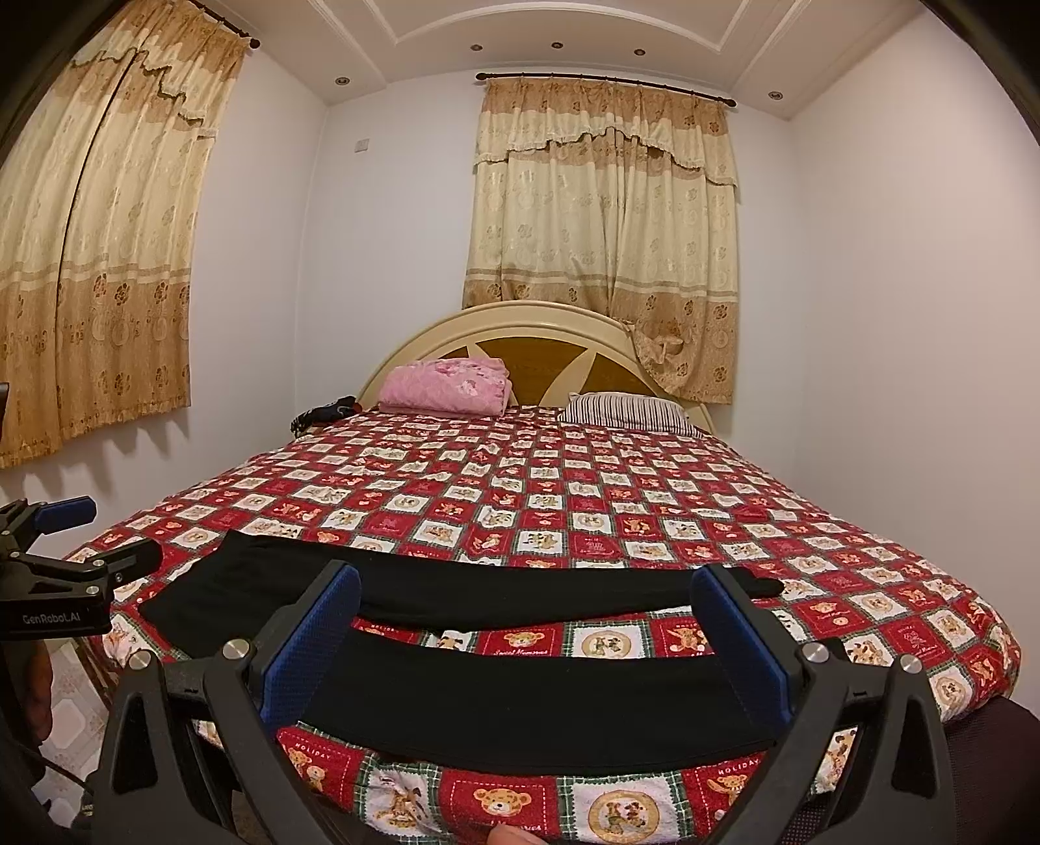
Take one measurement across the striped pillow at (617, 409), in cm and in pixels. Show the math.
Real size ~ 55.3 cm
Endpoints: (568, 404), (688, 418)
Apparent size = sqrt((688 - 568)**2 + (418 - 404)**2) = 121 px
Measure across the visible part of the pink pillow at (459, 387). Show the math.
Real size ~ 59.1 cm
Endpoints: (382, 387), (511, 387)
Apparent size = 511 - 382 = 129 px
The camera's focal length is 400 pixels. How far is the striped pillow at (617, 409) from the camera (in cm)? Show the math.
Distance = focal length * real size / apparent size = 400 * 55.3 / 121 = 182.8 cm
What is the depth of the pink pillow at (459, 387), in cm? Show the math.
Distance = focal length * real size / apparent size = 400 * 59.1 / 129 = 183.3 cm
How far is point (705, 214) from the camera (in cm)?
171.7
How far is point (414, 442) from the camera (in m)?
1.273
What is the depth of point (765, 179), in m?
1.638
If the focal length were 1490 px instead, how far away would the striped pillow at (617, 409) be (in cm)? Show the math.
Distance = focal length * real size / apparent size = 1490 * 55.3 / 121 = 681.0 cm
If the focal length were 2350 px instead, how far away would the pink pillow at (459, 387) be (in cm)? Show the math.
Distance = focal length * real size / apparent size = 2350 * 59.1 / 129 = 1076.6 cm
